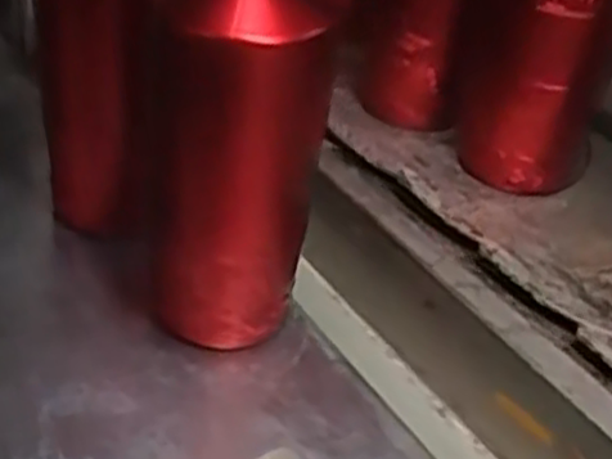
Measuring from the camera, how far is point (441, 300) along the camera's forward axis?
50.9 cm

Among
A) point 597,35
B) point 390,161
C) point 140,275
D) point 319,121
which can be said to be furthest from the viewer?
point 390,161

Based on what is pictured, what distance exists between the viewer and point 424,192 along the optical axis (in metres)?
0.583

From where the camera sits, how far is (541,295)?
517mm

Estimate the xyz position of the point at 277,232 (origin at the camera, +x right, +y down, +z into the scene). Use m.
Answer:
(-0.015, 0.001, 0.457)

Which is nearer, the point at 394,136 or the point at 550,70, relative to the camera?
the point at 550,70

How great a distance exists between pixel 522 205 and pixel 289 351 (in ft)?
0.643

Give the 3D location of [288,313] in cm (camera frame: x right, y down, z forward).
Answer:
(-1.0, 4.7, 51.0)

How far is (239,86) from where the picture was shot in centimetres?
39.9

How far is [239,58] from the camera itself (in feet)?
1.282

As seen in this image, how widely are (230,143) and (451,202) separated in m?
0.203

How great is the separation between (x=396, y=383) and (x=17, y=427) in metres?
0.224

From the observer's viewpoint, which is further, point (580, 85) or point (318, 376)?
point (580, 85)

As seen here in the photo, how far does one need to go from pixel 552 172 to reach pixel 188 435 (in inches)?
12.14

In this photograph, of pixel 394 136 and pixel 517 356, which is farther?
pixel 394 136

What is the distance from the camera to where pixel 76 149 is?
1.843 ft

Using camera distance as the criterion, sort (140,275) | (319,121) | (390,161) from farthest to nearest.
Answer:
1. (390,161)
2. (140,275)
3. (319,121)

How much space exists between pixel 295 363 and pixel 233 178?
0.115 m

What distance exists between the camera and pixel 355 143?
0.636 metres

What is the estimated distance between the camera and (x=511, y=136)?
59.0 centimetres

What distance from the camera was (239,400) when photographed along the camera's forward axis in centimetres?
46.3

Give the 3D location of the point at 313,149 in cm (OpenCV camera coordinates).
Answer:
(0.3, -3.9, 45.1)

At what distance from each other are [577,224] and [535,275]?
6.6cm
